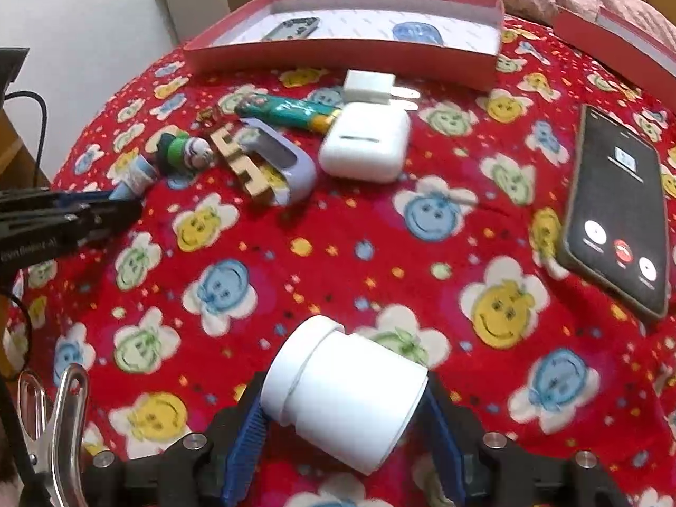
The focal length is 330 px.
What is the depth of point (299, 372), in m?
0.093
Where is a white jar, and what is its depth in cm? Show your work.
Position in the image: (347, 389)
Edges: (275, 356), (407, 428)
Size in pixels = sqrt((407 - 275)^2 + (428 - 356)^2) = 150 px
True size ≈ 4.4 cm
Distance = focal length * true size / size in pixels = 330 * 4.4 / 150 = 9.7 cm
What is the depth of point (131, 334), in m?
0.145
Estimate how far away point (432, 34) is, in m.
0.196
